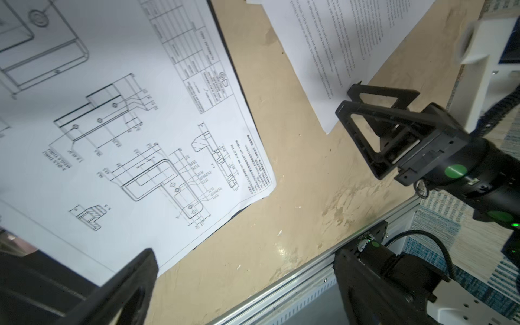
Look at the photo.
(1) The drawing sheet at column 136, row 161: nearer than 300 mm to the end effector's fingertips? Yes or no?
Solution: yes
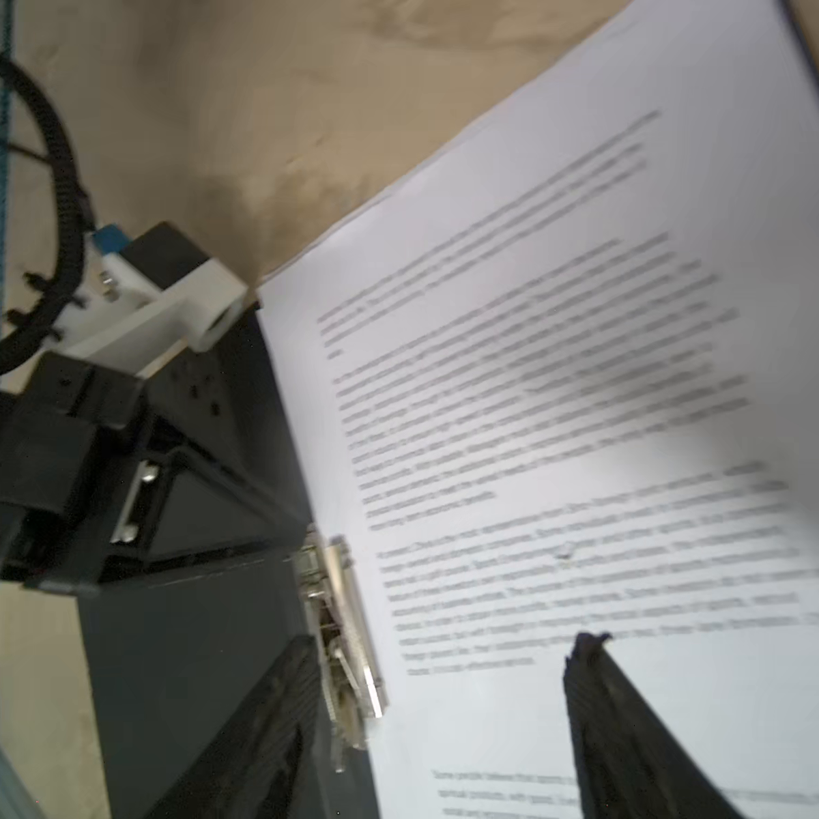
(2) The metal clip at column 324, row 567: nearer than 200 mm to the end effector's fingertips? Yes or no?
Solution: yes
